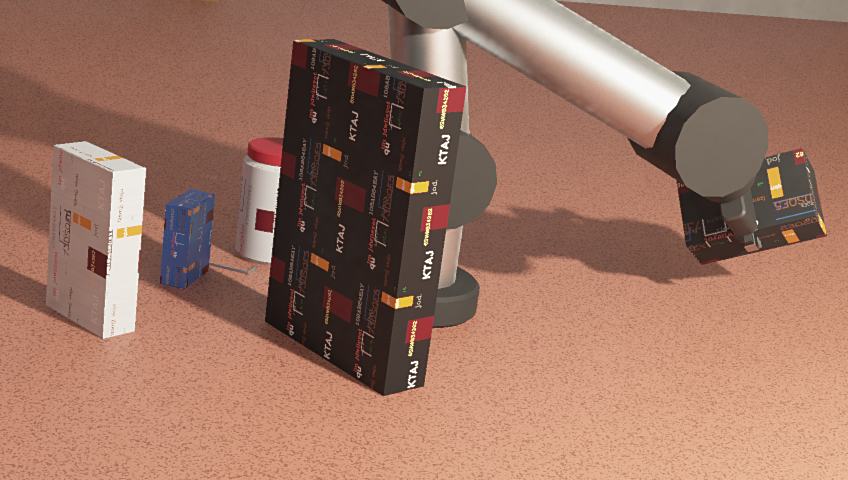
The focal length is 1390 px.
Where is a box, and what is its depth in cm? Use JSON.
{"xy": [363, 210], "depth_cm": 127.9}
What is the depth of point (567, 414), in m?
1.303
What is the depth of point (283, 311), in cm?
139.4
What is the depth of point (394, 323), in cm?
126.6
